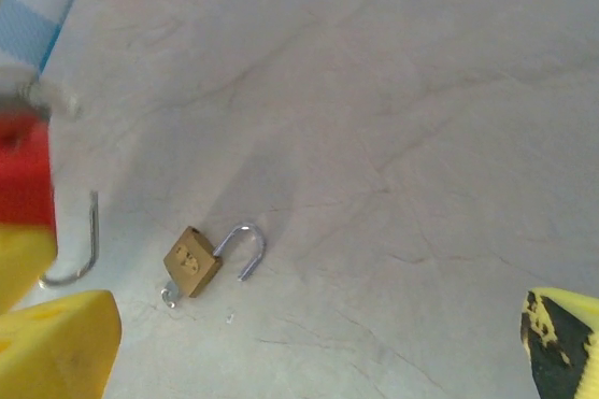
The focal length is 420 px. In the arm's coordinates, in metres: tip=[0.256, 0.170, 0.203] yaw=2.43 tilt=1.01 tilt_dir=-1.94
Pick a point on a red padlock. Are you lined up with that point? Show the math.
Red padlock: at (15, 172)
Going straight down, the gripper lands at: (474, 340)
Offset right in the picture ≈ -0.097 m
Offset up in the picture ≈ 0.045 m
Picture right, in the arm's axes = (cos(yaw), sin(yaw)) = (cos(2.43), sin(2.43)) = (-0.757, 0.653)
Picture up, in the arm's axes = (-sin(yaw), cos(yaw)) = (-0.653, -0.757)
Move = offset right × picture right + offset up × picture up = -0.097 × (-0.757, 0.653) + 0.045 × (-0.653, -0.757) = (0.044, -0.097) m
Goal = tip + move = (0.256, 0.170) + (0.044, -0.097) = (0.300, 0.073) m
Length of the move = √(0.044² + (-0.097)²) = 0.107 m
Lined up (within 0.02 m)? 0.107 ≥ 0.02, so no
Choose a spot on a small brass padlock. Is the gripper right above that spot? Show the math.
Small brass padlock: at (194, 261)
Going straight down, the gripper lands at: (474, 340)
Offset right in the picture ≈ -0.211 m
Offset up in the picture ≈ 0.066 m
Picture right, in the arm's axes = (cos(yaw), sin(yaw)) = (cos(2.43), sin(2.43)) = (-0.757, 0.653)
Picture up, in the arm's axes = (-sin(yaw), cos(yaw)) = (-0.653, -0.757)
Move = offset right × picture right + offset up × picture up = -0.211 × (-0.757, 0.653) + 0.066 × (-0.653, -0.757) = (0.117, -0.188) m
Goal = tip + move = (0.256, 0.170) + (0.117, -0.188) = (0.373, -0.018) m
Length of the move = √(0.117² + (-0.188)²) = 0.221 m
Lined up (within 0.02 m)? 0.221 ≥ 0.02, so no
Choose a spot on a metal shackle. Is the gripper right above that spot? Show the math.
Metal shackle: at (94, 233)
Going straight down, the gripper lands at: (474, 340)
Offset right in the picture ≈ -0.381 m
Offset up in the picture ≈ 0.118 m
Picture right, in the arm's axes = (cos(yaw), sin(yaw)) = (cos(2.43), sin(2.43)) = (-0.757, 0.653)
Picture up, in the arm's axes = (-sin(yaw), cos(yaw)) = (-0.653, -0.757)
Move = offset right × picture right + offset up × picture up = -0.381 × (-0.757, 0.653) + 0.118 × (-0.653, -0.757) = (0.211, -0.338) m
Goal = tip + move = (0.256, 0.170) + (0.211, -0.338) = (0.467, -0.168) m
Length of the move = √(0.211² + (-0.338)²) = 0.398 m
Lined up (within 0.02 m)? 0.398 ≥ 0.02, so no
